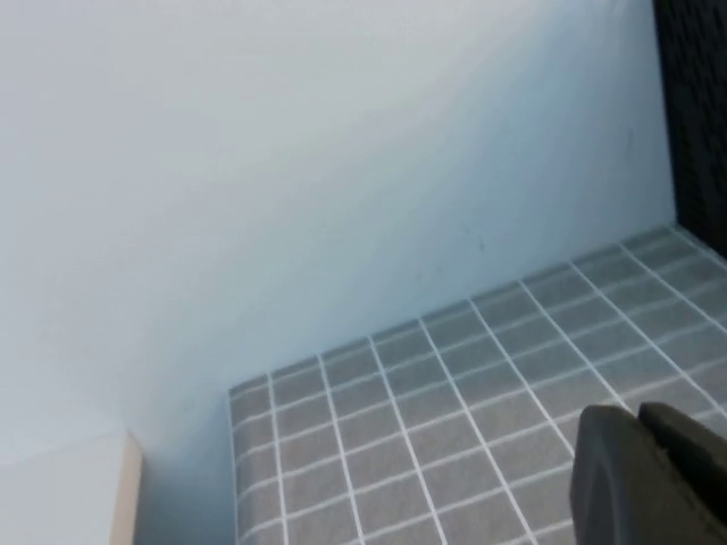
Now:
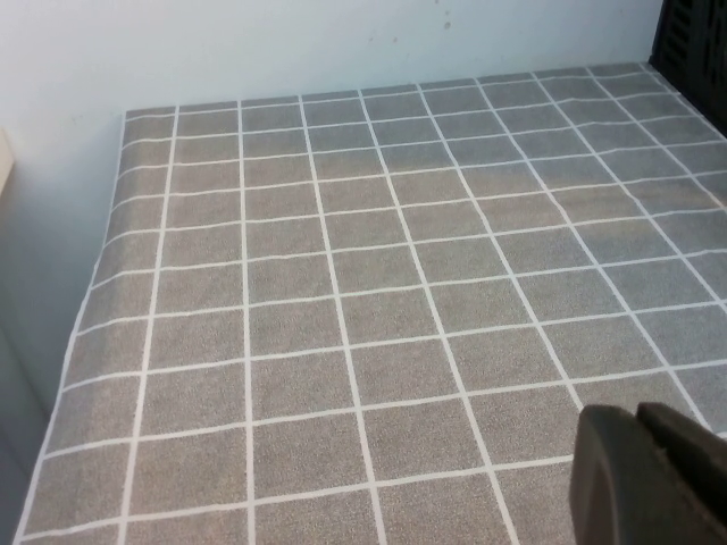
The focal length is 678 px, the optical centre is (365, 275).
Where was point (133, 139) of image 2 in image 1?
[240, 419]
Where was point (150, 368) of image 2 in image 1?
out of view
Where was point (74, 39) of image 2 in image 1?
[175, 347]
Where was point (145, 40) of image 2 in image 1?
[232, 331]
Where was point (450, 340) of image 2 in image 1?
out of view
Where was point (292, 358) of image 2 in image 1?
out of view
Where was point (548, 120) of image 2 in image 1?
[598, 314]
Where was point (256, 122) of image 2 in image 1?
[338, 374]
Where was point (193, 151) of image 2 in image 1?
[293, 420]
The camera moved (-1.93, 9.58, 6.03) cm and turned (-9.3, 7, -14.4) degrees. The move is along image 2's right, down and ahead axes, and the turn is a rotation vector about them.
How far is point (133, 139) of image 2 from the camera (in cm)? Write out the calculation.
Match in image 1: (240, 419)
Lens distortion: small
Corrected for the turn = (240, 419) rotated by (9.3, -7, 14.4) degrees = (137, 264)
Parallax in y = 264 - 139 = 125 px
Pixels from centre = 264 - 275 = -11 px
Depth = (focal length * move down - pixels from centre * move ahead) / parallax = (678 * 9.58 - (-11) * 6.03) / 125 = (6495.24 - (-66.33)) / 125 = 6561.57 / 125 = 52.5 cm
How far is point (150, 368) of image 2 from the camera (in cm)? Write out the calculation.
Match in image 1: out of view, so can't triangulate
Depth: about 34.3 cm
